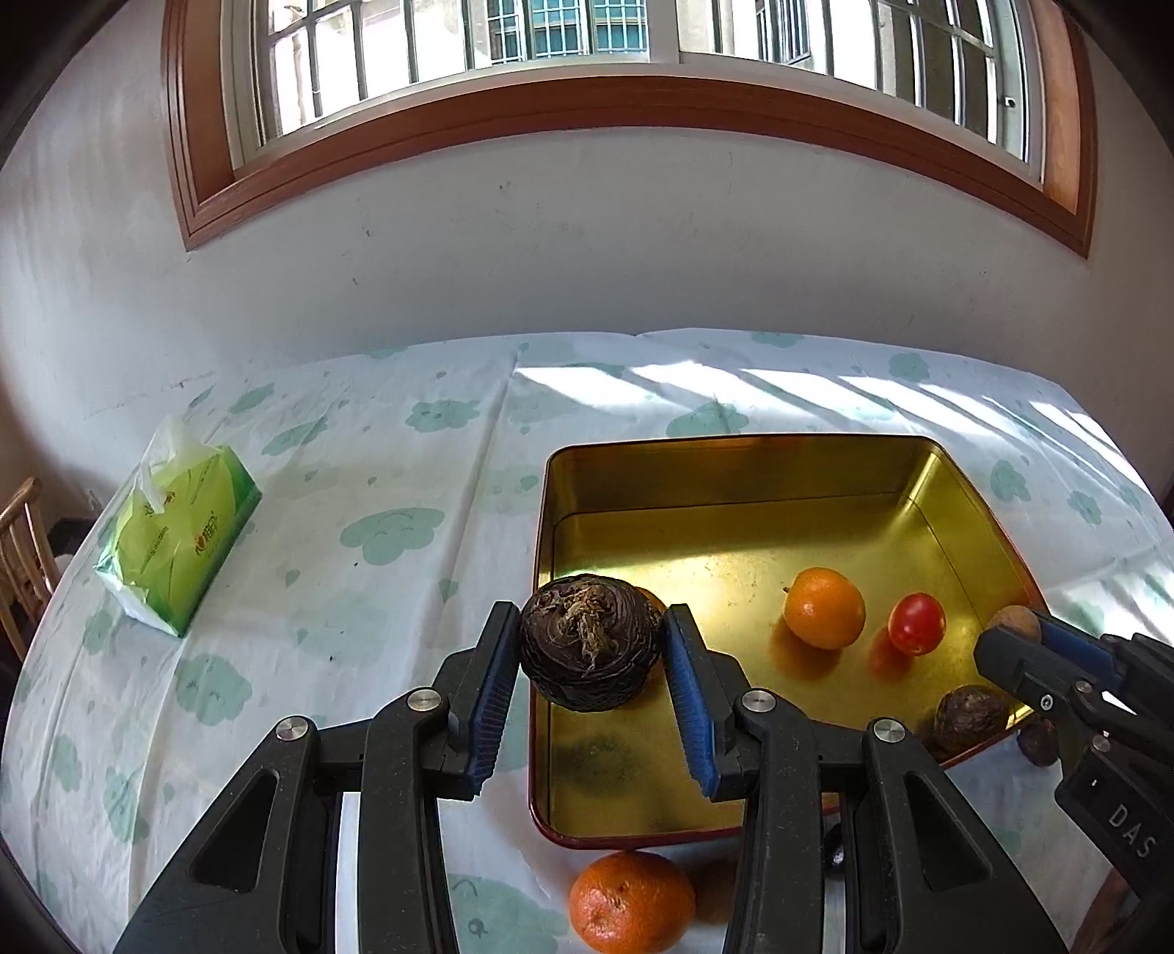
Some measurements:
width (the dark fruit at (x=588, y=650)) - 3.4 cm
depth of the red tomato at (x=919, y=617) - 16.0 cm
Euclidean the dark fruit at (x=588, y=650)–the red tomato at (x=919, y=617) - 16.5 cm
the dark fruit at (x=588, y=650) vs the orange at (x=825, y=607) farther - the orange
